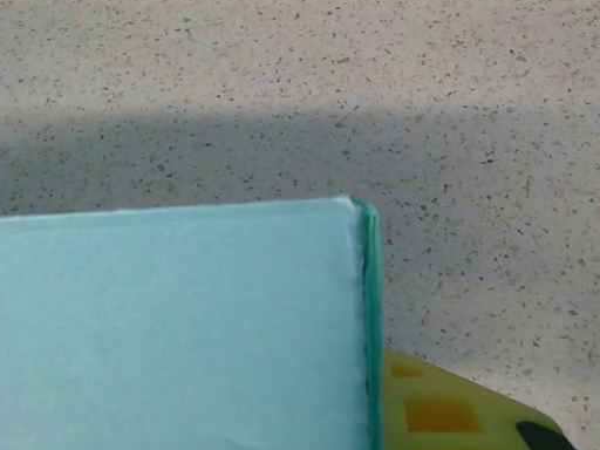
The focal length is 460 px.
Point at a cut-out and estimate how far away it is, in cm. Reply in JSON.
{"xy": [431, 414], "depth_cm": 7.2}
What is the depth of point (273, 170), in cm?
24.5
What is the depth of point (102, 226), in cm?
6.4
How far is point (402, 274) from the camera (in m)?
0.218
